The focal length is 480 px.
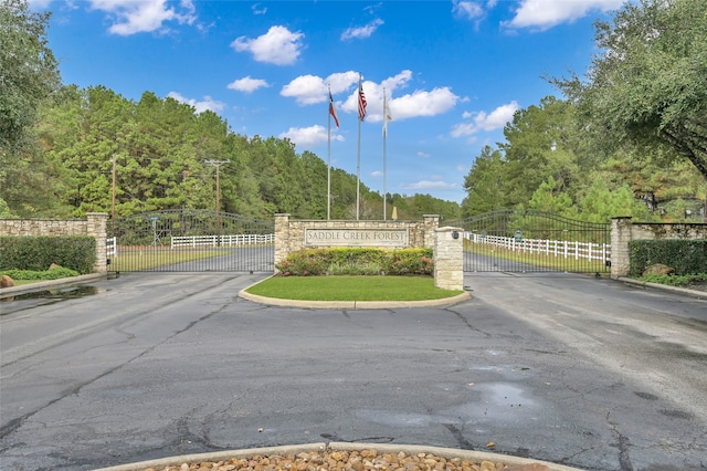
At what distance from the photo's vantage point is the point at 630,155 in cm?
2022

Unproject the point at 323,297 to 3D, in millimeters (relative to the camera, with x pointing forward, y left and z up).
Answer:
(11703, 744, -1530)

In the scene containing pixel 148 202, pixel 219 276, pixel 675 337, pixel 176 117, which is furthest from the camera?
pixel 176 117

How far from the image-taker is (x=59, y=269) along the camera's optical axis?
714 inches

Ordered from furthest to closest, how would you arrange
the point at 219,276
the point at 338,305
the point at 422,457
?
1. the point at 219,276
2. the point at 338,305
3. the point at 422,457

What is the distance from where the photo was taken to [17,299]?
13.0 meters

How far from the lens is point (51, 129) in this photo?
35781mm

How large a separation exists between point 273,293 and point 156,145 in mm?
46863

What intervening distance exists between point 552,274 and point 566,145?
35.9 metres

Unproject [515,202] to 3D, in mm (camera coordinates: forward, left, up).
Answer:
(56719, -19221, 3870)

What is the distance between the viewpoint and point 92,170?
47406mm

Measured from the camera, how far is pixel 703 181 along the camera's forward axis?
1127 inches

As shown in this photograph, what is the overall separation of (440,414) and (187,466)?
2253mm

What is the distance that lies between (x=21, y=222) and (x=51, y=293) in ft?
25.4

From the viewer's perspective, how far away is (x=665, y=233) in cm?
1855

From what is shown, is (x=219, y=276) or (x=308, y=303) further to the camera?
(x=219, y=276)

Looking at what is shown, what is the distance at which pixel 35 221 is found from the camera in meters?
20.0

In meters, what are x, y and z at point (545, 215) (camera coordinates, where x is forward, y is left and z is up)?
(20.83, -8.36, 0.89)

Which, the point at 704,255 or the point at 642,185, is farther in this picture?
the point at 642,185

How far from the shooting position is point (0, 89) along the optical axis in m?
13.1

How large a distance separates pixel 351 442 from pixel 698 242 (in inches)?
721

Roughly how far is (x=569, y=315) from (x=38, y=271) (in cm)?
1837

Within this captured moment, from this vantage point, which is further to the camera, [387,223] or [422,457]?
[387,223]
